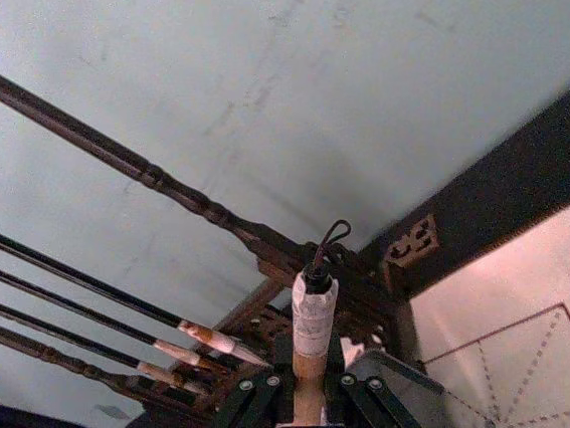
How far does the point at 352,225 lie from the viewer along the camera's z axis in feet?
1.267

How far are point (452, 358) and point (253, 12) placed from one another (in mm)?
256

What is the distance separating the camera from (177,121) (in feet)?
1.070

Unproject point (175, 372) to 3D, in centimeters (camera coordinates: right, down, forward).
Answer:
(-9.6, 14.0, 34.6)

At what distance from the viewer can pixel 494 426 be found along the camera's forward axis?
0.649ft

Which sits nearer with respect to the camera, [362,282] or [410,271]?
[362,282]

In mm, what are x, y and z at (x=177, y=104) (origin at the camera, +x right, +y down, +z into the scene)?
(-85, -87, 316)

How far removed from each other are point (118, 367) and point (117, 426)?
12.21 inches

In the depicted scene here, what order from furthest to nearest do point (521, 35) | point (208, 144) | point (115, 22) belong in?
1. point (208, 144)
2. point (115, 22)
3. point (521, 35)

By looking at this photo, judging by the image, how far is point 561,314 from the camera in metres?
0.197

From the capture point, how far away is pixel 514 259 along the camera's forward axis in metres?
0.236

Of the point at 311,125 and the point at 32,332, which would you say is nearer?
the point at 311,125

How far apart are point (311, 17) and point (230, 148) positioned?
0.124 m

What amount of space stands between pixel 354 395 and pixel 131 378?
0.313 metres

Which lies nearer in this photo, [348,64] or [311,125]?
[348,64]

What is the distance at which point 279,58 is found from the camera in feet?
0.928

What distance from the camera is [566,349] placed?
18.7cm

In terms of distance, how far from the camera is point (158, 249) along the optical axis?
1.446 feet

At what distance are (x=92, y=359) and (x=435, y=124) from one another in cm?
63.1

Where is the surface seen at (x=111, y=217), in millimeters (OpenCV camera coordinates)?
(-181, 4, 413)

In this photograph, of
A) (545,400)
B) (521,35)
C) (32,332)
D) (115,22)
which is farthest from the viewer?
(32,332)

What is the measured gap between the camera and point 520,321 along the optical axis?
0.704ft

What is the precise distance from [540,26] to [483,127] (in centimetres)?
7.4
